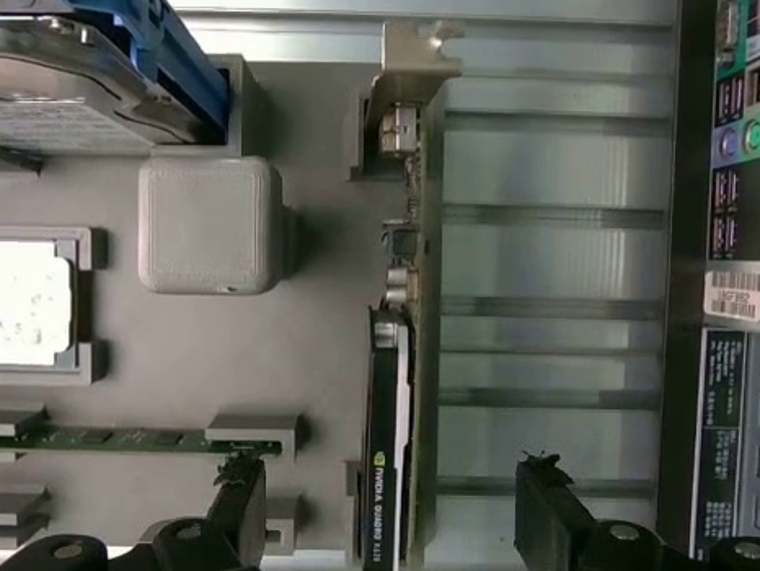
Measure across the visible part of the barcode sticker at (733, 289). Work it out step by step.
True size: about 1.7 cm
Endpoints: (732, 317), (735, 272)
Size in pixels = sqrt((735 - 732)^2 + (317 - 272)^2) = 45 px
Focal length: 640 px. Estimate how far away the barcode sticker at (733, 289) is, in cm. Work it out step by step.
Distance = focal length * true size / size in pixels = 640 * 1.7 / 45 = 24.2 cm
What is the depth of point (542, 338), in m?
0.28
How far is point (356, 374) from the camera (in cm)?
27.4
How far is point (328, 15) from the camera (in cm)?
27.3
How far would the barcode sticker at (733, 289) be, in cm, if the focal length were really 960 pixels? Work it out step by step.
Distance = focal length * true size / size in pixels = 960 * 1.7 / 45 = 36.3 cm
